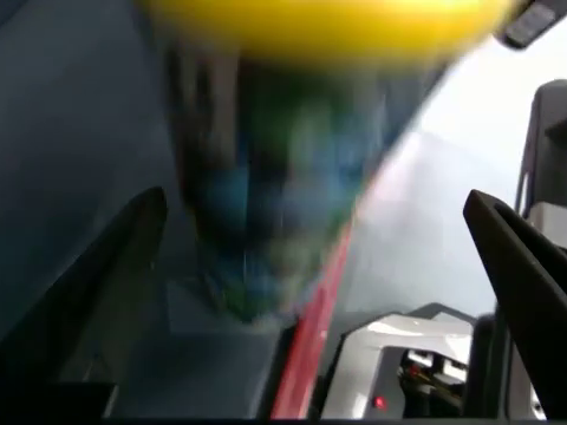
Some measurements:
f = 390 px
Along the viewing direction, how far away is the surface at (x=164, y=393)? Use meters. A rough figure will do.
0.21 meters

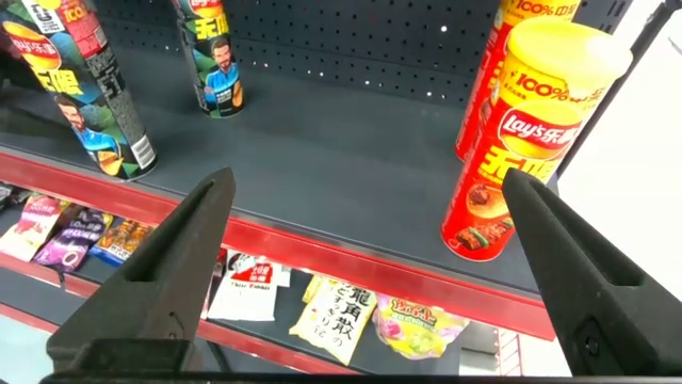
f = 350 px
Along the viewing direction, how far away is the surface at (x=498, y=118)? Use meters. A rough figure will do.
0.24 meters

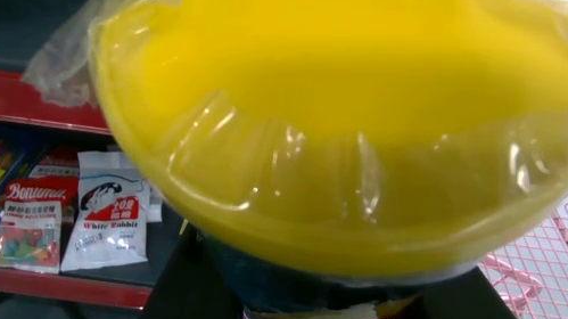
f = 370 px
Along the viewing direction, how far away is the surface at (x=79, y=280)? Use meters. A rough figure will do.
0.60 meters

